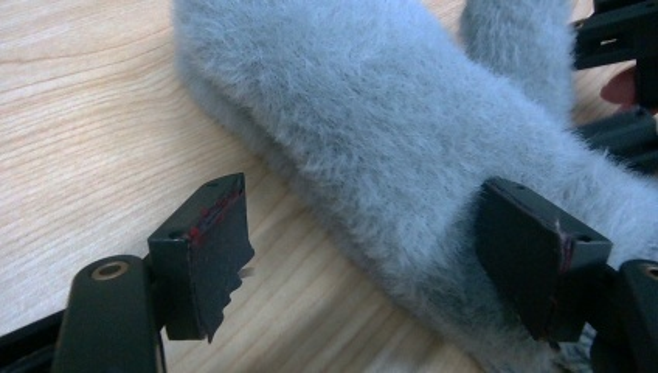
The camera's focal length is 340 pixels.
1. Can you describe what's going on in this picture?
A soft, furry grey item lies across a surface with a pale wood grain. Two black gripper jaws reach in from the lower left and lower right, with the right one up against the fur. More black parts and a bit of what looks like a fingertip show at the right edge.
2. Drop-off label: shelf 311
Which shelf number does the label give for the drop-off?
Shelf 311
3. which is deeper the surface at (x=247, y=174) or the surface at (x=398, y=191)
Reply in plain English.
My answer is the surface at (x=247, y=174).
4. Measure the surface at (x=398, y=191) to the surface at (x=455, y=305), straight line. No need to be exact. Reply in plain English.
Best guess: 37 millimeters.
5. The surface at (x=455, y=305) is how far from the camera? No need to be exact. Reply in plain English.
Approximately 97 millimeters.
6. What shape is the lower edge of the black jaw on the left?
It is jagged, with a row of pointed teeth.
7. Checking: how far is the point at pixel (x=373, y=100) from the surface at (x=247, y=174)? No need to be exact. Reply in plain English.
Around 60 millimeters.
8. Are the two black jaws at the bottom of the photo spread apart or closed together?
The two jaws are spread apart.
